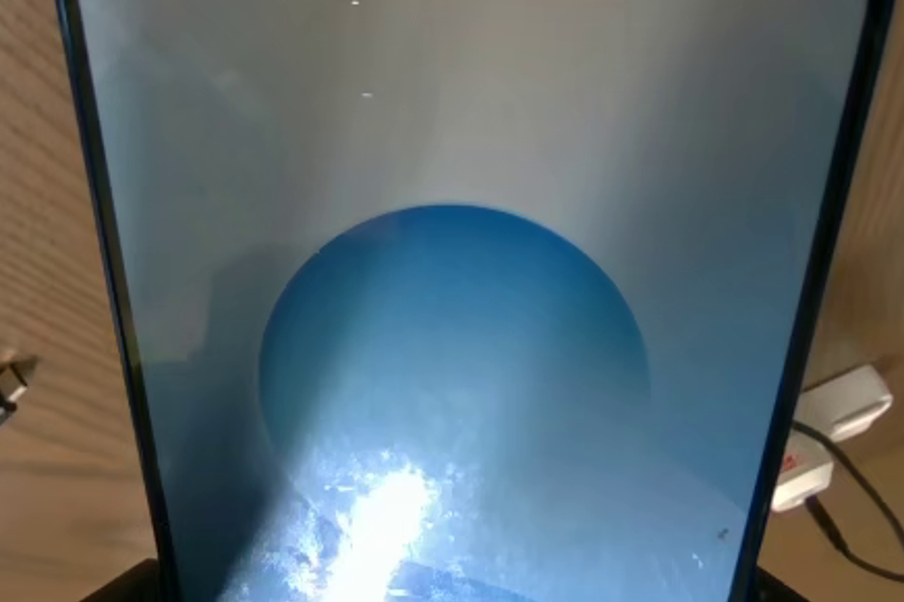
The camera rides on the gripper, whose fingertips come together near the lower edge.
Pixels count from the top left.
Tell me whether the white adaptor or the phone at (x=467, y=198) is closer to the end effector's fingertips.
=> The phone
